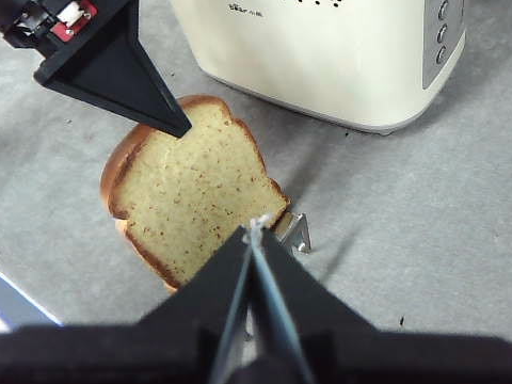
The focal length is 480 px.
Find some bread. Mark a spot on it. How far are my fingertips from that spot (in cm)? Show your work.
Where the fingertips would meet: at (259, 235), depth: about 13.4 cm
Bread: at (179, 194), depth: about 29.4 cm
Ahead = object depth - fingertip depth = 29.4 - 13.4 = 16.0 cm
Right of the fingertips: about -4.9 cm
Down from the fingertips: about 0.6 cm
Distance = sqrt(ahead^2 + right^2 + down^2) = sqrt(16.0^2 + (-4.9)^2 + 0.6^2) = 16.7 cm
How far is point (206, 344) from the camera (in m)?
0.063
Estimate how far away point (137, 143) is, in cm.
27.8
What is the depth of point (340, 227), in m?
0.368
